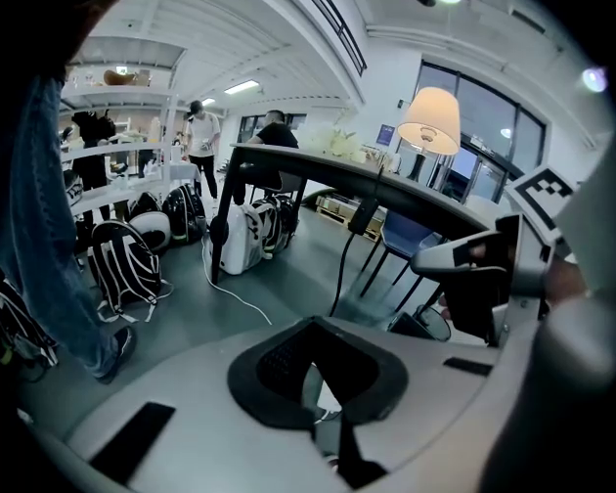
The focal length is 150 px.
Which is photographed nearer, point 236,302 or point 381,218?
point 236,302

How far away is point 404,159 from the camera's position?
2582mm

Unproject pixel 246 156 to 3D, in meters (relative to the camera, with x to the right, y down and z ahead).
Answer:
(-0.222, -0.328, 0.464)

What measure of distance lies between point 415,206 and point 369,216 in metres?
0.11

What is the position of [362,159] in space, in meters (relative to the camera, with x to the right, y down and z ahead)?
(0.128, -0.204, 0.307)

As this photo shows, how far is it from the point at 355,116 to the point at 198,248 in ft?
12.73

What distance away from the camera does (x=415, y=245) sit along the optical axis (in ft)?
3.32

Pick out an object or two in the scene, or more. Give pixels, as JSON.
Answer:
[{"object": "lamp", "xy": [431, 118]}]

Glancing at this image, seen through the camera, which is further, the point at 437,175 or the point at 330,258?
the point at 437,175

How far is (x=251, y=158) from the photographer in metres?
0.46

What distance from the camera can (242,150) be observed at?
45.9 centimetres

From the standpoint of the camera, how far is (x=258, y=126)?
3898 mm

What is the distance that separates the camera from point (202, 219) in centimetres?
100.7

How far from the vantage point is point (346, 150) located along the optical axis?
28.8cm

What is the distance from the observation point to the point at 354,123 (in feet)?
8.79

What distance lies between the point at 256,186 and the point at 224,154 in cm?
484.3

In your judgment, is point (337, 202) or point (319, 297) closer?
point (319, 297)

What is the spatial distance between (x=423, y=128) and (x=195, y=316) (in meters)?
1.15
